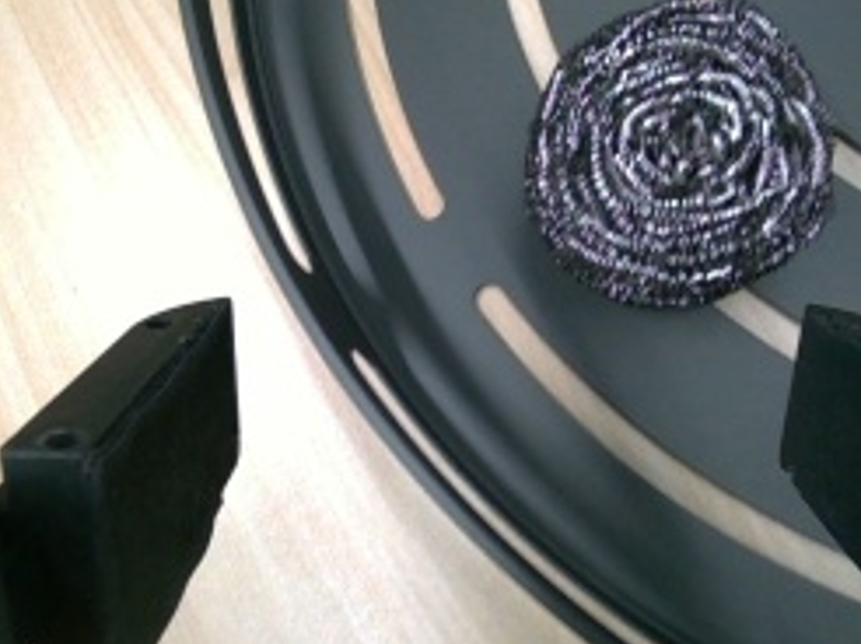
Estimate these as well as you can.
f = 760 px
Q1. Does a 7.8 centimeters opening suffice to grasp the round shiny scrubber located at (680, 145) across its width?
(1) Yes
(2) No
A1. 1

